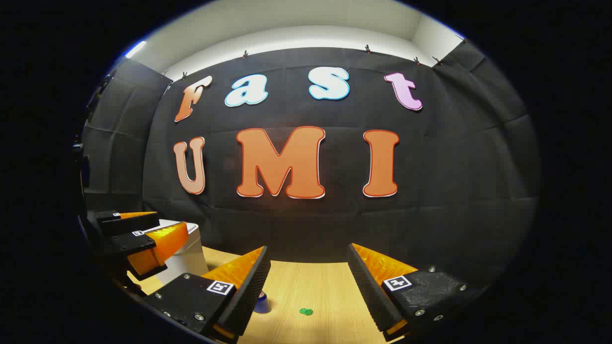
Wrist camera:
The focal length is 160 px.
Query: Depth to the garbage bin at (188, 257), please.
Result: 0.282 m
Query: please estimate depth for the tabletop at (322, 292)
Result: 0.389 m
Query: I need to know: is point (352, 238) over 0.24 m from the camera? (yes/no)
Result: Yes
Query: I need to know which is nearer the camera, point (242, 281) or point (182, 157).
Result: Point (242, 281)
